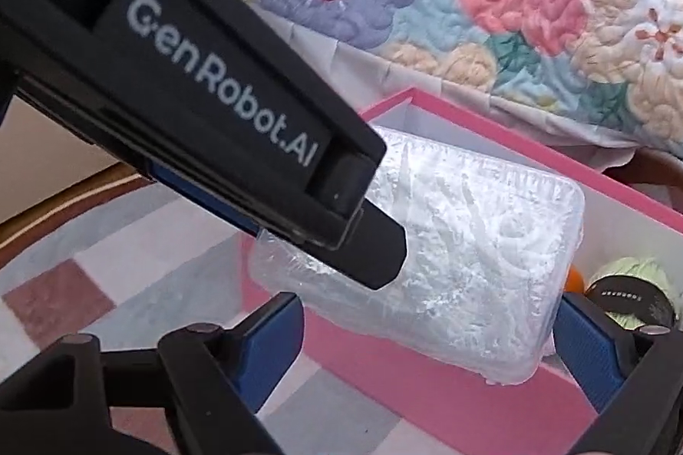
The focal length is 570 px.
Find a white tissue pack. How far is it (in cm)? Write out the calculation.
Position in the image: (493, 231)
Edges: (384, 337), (453, 147)
Size in the image = sqrt((453 - 384)**2 + (337 - 147)**2) = 202 px
True size ~ 5.3 cm
Depth = focal length * true size / size in the image = 570 * 5.3 / 202 = 15.0 cm
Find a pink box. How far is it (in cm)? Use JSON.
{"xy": [536, 418], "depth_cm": 28.2}
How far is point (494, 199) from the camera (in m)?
0.15
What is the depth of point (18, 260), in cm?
35.2
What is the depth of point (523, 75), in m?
0.50
